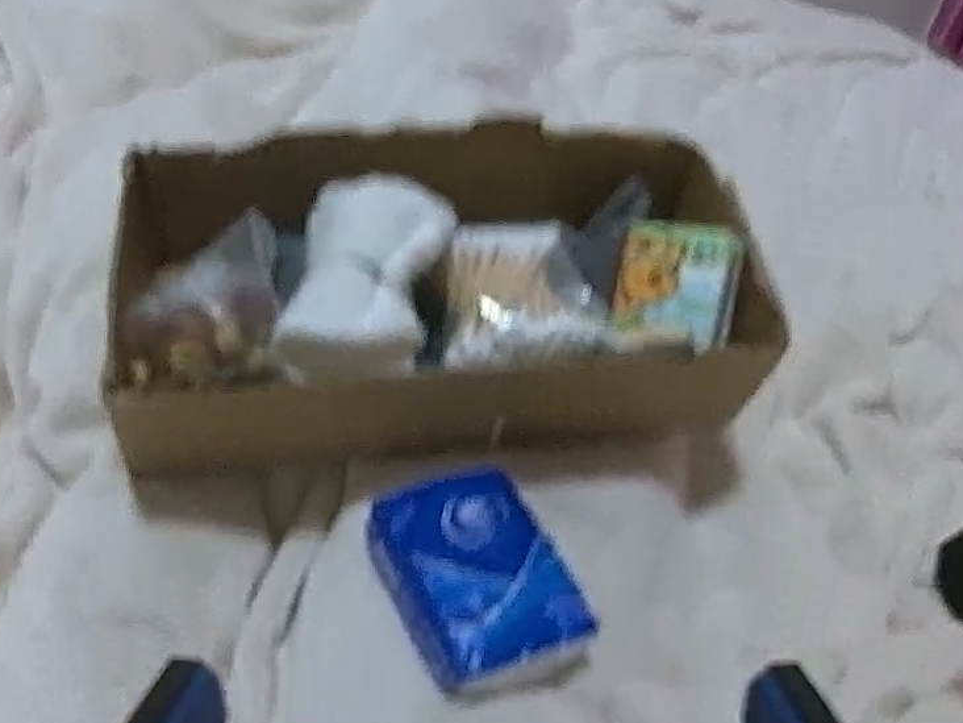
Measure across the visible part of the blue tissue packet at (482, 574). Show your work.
Physical size ~ 5.9 cm
Edges: (398, 616), (552, 541)
Size in the image = sqrt((552 - 398)**2 + (616 - 541)**2) = 171 px
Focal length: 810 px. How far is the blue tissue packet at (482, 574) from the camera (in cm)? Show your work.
Depth = focal length * physical size / size in the image = 810 * 5.9 / 171 = 27.9 cm
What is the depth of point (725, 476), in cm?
37.3
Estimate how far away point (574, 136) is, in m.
0.341
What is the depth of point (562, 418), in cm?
31.6
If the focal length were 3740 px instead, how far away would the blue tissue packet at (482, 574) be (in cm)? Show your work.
Depth = focal length * physical size / size in the image = 3740 * 5.9 / 171 = 129.0 cm
